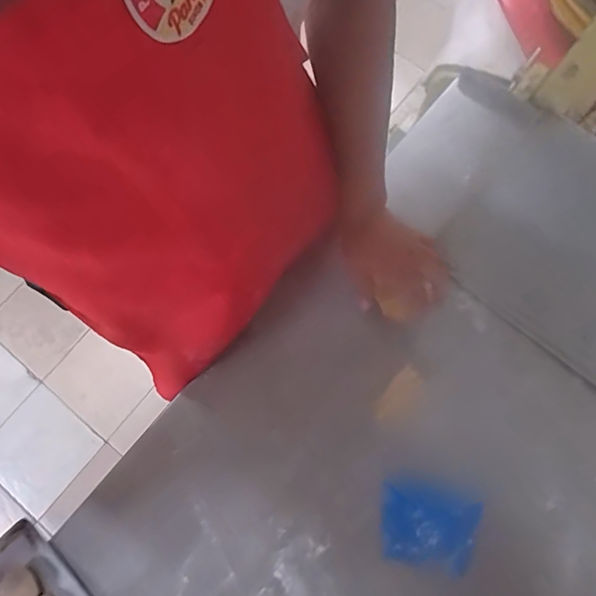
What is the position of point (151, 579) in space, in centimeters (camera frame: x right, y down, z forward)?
(-19.2, 36.9, 57.8)

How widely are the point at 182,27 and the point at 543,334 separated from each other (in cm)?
64.6

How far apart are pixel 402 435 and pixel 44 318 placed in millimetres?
1271

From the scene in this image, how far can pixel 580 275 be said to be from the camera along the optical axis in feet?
2.235

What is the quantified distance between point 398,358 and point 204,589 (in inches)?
15.67

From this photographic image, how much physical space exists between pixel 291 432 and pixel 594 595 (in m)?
0.434

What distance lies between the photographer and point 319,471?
0.604 metres

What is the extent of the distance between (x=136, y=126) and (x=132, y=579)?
0.596 metres

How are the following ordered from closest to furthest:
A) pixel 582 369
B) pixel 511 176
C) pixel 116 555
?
pixel 116 555
pixel 582 369
pixel 511 176

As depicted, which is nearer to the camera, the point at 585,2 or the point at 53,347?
the point at 585,2

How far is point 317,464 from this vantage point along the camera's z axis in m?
0.607

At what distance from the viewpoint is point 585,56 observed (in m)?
0.675

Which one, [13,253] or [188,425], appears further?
[188,425]

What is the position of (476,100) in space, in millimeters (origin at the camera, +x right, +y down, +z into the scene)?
(300, -332, 755)

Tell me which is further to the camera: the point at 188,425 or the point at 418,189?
the point at 418,189

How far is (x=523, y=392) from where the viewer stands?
0.639 meters

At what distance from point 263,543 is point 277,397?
0.617 feet

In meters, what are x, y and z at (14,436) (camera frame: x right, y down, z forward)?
(-0.875, 0.428, 1.352)

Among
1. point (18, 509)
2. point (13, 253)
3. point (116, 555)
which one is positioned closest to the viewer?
point (13, 253)

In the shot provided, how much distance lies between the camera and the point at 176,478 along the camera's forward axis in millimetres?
601

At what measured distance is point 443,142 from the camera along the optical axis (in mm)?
739

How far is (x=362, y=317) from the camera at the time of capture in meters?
0.638

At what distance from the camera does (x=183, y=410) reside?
0.617 m
